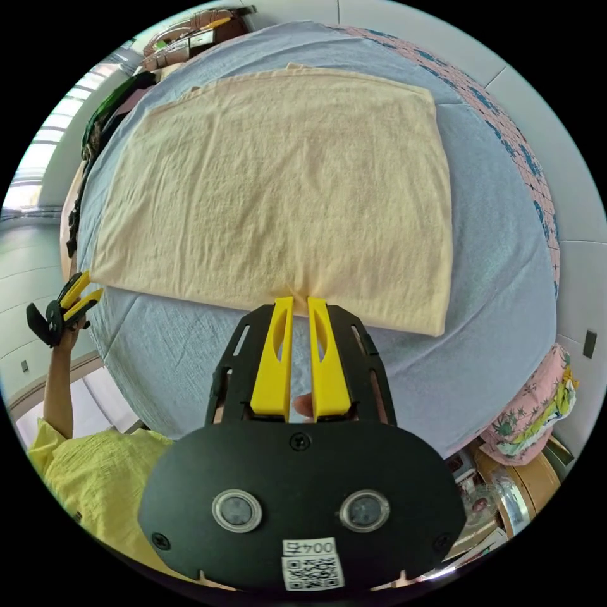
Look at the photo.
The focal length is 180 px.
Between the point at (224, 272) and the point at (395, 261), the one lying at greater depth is the point at (224, 272).
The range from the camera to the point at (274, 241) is 6 in.
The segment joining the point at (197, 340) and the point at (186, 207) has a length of 6 in.
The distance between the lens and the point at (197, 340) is 7 in.
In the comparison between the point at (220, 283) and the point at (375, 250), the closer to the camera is the point at (375, 250).
